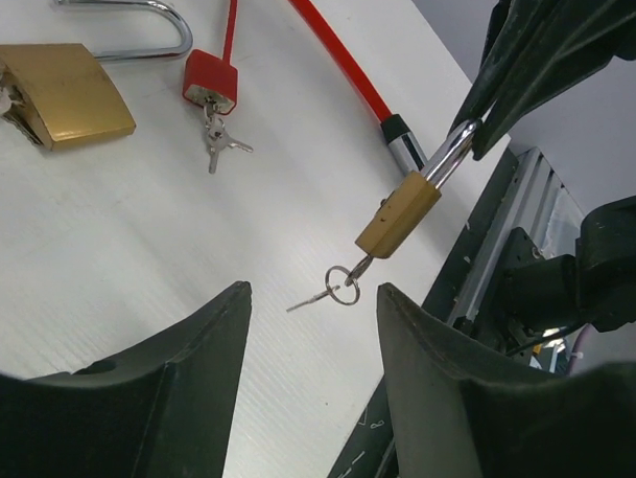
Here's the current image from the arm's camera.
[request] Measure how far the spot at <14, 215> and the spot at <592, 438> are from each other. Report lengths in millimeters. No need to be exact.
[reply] Looks like 225 mm.
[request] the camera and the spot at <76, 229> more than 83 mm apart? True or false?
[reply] true
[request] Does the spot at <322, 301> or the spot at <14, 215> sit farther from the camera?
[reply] I'd go with the spot at <322, 301>.
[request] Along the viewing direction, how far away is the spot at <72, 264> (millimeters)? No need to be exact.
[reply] Approximately 193 mm.
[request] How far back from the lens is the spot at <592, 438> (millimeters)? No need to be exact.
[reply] That's 37 mm.
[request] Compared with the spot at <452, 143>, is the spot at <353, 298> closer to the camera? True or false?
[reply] false
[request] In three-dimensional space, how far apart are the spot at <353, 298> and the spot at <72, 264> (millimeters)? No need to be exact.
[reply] Approximately 175 mm.
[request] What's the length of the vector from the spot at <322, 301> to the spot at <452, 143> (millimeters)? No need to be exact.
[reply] Somewhere around 159 mm.
